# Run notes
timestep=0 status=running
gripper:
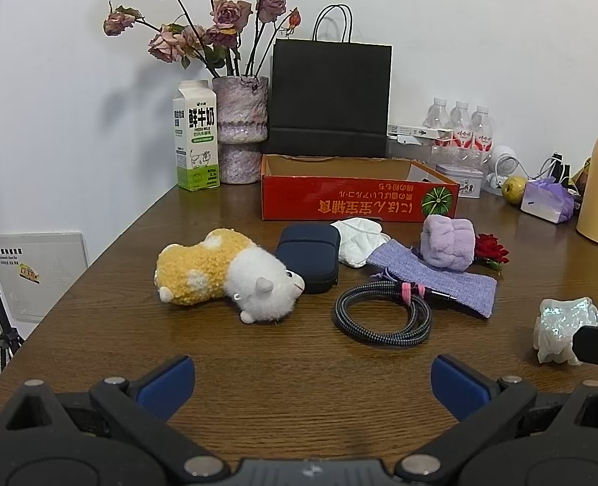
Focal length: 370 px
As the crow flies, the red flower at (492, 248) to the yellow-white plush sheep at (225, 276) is 34 centimeters.
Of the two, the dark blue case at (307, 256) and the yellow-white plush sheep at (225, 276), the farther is the dark blue case.
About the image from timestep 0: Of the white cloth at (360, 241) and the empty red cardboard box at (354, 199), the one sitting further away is the empty red cardboard box.
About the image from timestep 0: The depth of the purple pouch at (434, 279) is 38 centimeters.
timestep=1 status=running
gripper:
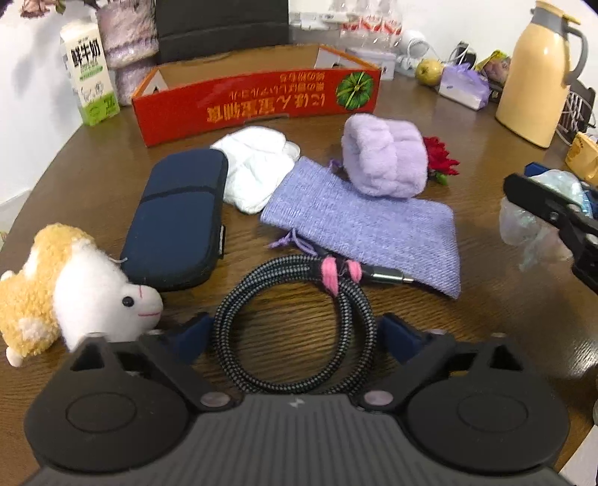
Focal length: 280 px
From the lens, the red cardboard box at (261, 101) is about 31 centimeters away.
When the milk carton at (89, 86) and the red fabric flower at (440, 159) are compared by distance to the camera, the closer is the red fabric flower.
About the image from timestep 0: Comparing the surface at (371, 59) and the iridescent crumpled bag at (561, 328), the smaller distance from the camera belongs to the iridescent crumpled bag at (561, 328).
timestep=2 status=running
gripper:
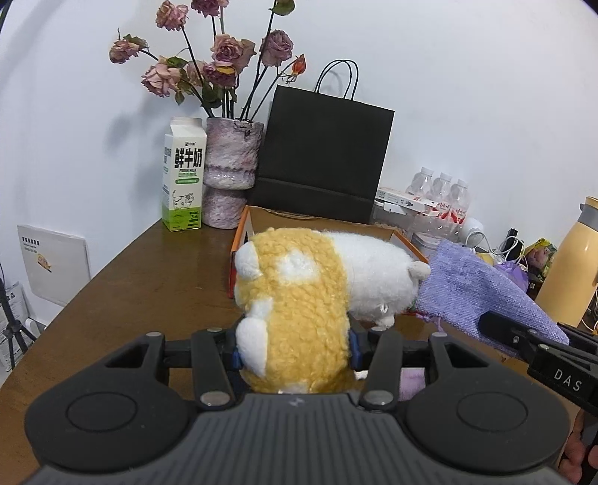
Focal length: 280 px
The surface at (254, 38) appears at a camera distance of 53 centimeters.
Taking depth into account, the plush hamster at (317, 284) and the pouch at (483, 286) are 15 centimeters apart.
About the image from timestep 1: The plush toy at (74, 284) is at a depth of 12 centimeters.
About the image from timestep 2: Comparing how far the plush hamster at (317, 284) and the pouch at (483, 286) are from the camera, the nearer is the plush hamster.
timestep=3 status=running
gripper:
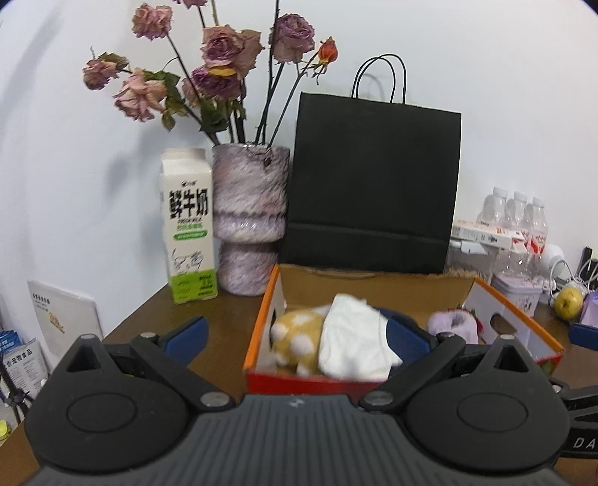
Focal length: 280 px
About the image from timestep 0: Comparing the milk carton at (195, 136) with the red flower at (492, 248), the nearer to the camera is the red flower.
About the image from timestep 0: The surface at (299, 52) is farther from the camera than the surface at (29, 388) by 65 centimeters.
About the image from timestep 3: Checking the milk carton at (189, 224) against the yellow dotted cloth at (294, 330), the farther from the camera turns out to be the milk carton.
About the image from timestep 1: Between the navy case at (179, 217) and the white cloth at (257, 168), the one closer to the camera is the navy case.
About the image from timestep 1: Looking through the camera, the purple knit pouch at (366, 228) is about 19 centimeters away.
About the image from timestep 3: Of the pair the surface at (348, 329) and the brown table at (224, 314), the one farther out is the brown table at (224, 314).
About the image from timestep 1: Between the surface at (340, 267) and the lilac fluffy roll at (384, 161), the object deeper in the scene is the lilac fluffy roll at (384, 161).
